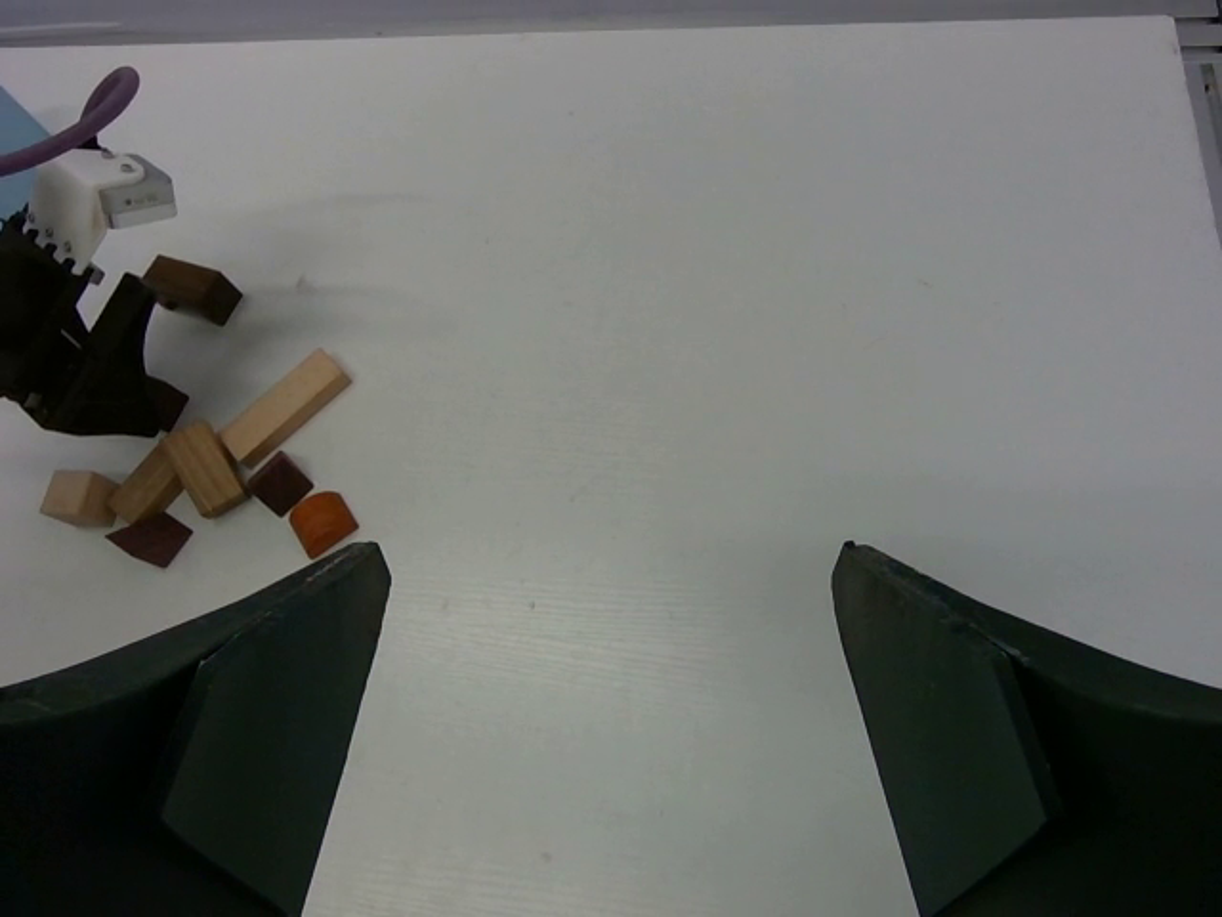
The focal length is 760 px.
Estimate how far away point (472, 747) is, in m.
0.41
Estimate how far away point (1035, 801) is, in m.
0.08
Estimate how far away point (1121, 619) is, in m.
0.39
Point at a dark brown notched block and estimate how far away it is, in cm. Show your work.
Position in the image: (193, 287)
Edges: (145, 273), (236, 304)
Size in pixels = √((236 − 145)² + (304 − 273)²) = 96 px
Physical size ≈ 6.6 cm
Distance from the camera = focal length × physical size ÷ size in pixels = 760 × 6.6 ÷ 96 = 52.2 cm
